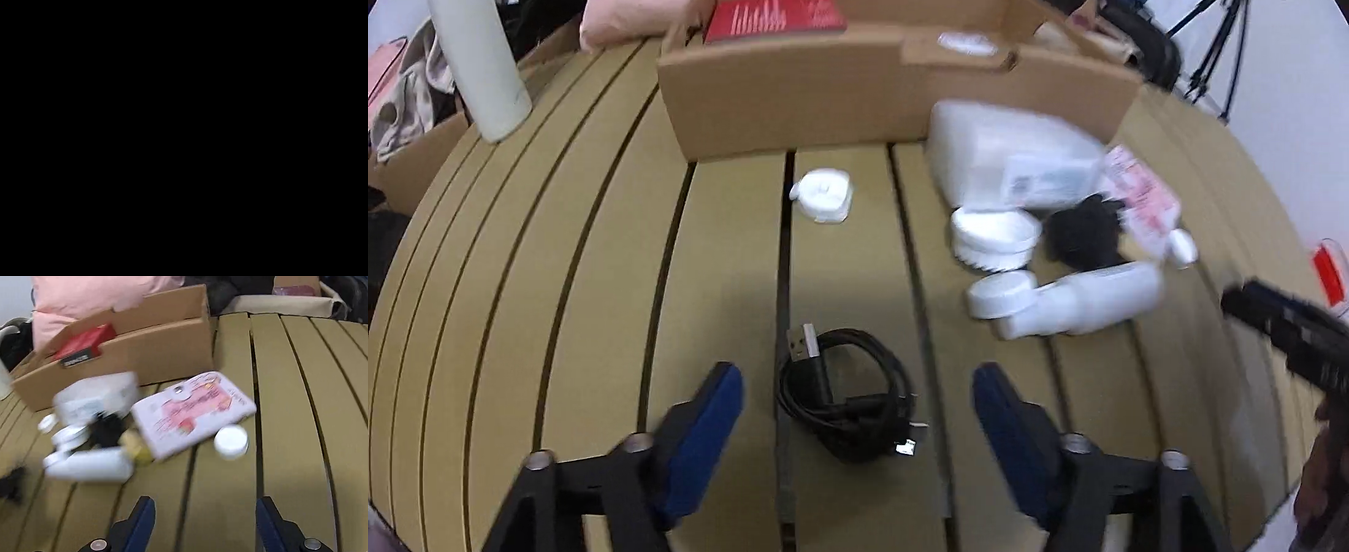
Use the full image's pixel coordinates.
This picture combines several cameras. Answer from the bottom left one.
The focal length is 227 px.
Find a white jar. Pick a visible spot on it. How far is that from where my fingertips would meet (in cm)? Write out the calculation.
Where the fingertips would meet: pixel (207, 504), depth ≈ 12.9 cm
White jar: pixel (230, 443), depth ≈ 19.0 cm
Forward = object depth − fingertip depth = 19.0 − 12.9 = 6.1 cm
Right of the fingertips ≈ 1.9 cm
Down from the fingertips ≈ -3.6 cm
Straight-line distance = √(forward² + right² + down²) = √(6.1² + 1.9² + (-3.6)²) = 7.3 cm
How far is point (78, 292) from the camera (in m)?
0.333
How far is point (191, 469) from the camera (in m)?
0.191
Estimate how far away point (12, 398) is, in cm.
37.5
